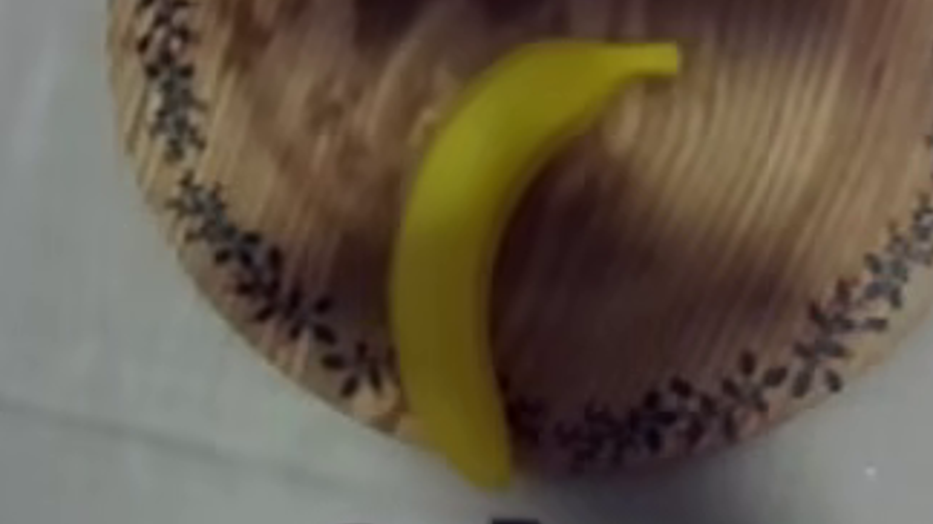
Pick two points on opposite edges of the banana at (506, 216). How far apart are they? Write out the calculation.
Real span: about 12.6 cm
Edges: (420, 426), (580, 40)
Span in the image = sqrt((580 - 420)^2 + (426 - 40)^2) = 418 px
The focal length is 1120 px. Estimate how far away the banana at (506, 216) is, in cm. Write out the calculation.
Depth = focal length * real span / span in the image = 1120 * 12.6 / 418 = 33.8 cm
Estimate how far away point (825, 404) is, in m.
0.350
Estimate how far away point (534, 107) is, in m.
0.324
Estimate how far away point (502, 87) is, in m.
0.324
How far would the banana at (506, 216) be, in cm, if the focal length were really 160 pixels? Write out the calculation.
Depth = focal length * real span / span in the image = 160 * 12.6 / 418 = 4.8 cm
